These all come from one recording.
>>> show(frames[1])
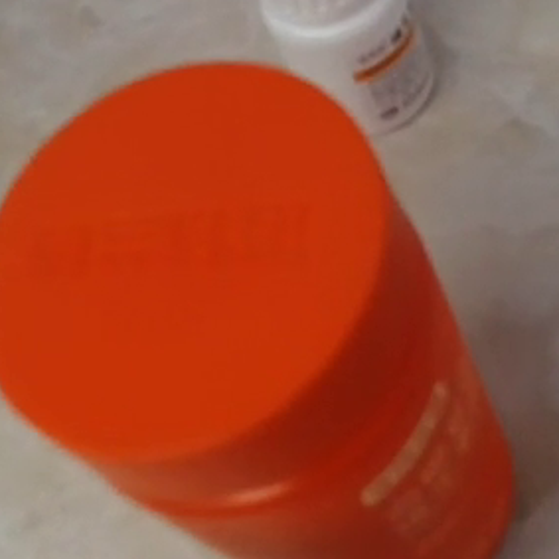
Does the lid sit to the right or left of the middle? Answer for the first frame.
left
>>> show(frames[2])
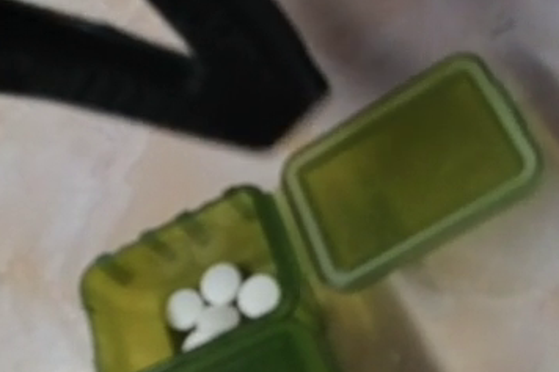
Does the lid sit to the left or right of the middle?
right
